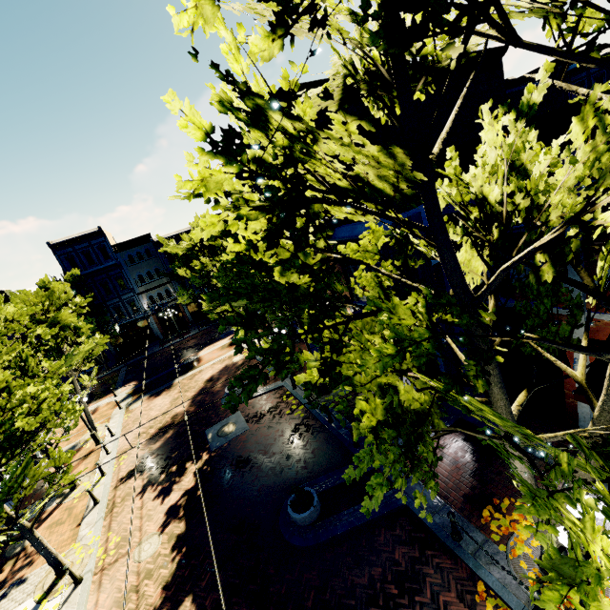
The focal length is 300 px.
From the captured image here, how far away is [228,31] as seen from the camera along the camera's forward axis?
3.59 meters

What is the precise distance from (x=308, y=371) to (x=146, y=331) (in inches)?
1455

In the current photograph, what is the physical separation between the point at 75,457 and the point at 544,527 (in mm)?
23477

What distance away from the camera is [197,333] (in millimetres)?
35469

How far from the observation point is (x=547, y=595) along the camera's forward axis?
2.68 metres

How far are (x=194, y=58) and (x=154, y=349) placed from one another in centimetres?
3601

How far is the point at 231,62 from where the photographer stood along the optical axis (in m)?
3.87

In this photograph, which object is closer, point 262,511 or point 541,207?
point 541,207

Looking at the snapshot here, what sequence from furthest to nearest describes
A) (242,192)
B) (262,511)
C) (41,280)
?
1. (41,280)
2. (262,511)
3. (242,192)

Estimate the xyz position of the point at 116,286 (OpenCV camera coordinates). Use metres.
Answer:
(-22.06, -2.18, 35.75)

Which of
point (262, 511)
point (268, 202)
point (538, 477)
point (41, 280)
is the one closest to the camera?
point (268, 202)

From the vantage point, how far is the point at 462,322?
13.5ft

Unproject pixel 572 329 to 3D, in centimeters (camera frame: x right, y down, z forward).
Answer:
(522, 47, 596)

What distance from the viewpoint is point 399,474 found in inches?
184

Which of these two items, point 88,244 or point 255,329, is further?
point 88,244

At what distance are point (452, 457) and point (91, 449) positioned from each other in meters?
20.3

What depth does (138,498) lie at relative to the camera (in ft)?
44.8

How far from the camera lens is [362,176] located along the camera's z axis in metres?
3.89

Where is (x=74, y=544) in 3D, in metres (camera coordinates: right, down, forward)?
(-9.14, 9.52, 12.12)

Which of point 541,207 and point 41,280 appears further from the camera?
point 41,280

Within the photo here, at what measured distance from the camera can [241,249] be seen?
5289 millimetres

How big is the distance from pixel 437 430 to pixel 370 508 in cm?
191

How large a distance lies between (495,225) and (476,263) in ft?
2.80
